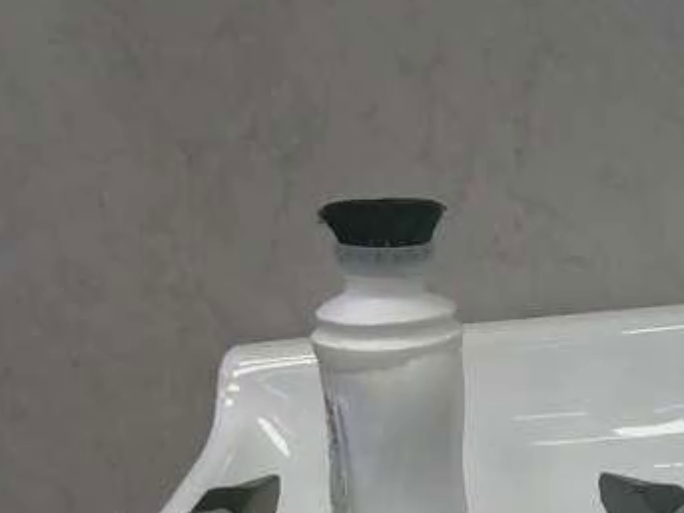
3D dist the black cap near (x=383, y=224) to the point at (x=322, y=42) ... 18.1 centimeters
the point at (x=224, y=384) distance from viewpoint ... 34.7 centimeters
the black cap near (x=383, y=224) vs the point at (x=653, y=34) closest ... the black cap near (x=383, y=224)
